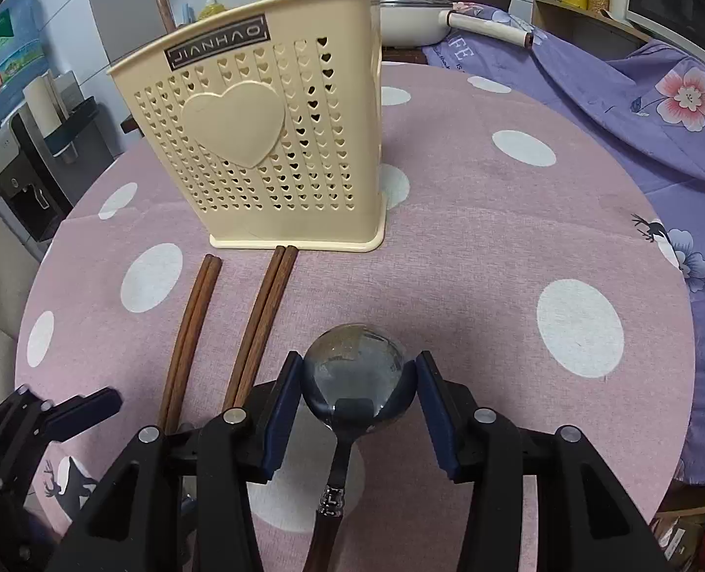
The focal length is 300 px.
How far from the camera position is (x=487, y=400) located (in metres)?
0.135

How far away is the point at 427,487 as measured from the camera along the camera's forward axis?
0.116 m

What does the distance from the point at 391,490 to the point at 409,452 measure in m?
0.021

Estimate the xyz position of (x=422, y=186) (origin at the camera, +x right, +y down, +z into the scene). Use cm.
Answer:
(5.5, -7.8, 22.5)

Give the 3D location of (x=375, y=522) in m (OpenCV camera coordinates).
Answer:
(0.010, 0.111, 0.108)

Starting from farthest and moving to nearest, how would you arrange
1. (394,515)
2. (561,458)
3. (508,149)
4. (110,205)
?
(110,205) → (508,149) → (394,515) → (561,458)

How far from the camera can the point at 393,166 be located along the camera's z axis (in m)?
0.244

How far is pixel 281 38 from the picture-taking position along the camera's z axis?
0.084 metres

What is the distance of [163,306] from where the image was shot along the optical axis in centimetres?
19.0

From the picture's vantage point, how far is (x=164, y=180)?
291mm

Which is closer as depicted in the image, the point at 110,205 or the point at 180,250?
the point at 180,250

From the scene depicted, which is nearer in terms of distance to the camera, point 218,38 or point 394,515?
point 218,38

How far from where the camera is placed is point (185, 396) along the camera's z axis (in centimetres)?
15.2

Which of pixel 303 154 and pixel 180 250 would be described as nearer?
pixel 303 154

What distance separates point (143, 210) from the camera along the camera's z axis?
26.2cm

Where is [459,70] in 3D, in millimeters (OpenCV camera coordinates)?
(222, -450, 484)

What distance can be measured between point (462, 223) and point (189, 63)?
0.193 meters

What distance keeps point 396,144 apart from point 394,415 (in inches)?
9.61

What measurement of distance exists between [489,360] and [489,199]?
130 mm

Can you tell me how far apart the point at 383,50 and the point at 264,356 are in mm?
659

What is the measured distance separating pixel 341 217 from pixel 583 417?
18.4 centimetres

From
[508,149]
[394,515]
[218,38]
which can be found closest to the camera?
[218,38]

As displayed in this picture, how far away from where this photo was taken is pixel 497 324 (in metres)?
0.156
